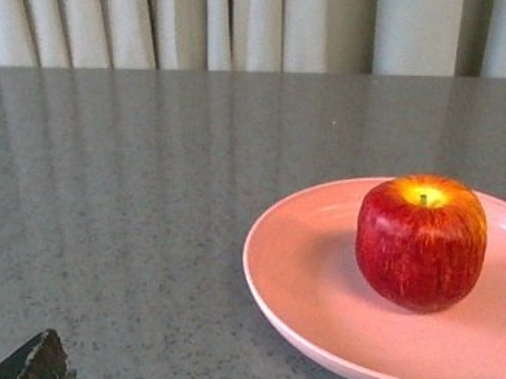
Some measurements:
Dragging the apple to the left in the image: away from the centre or toward the centre?
Toward the centre.
Relative to the apple, is steering to the left a move toward or away from it?
Away from.
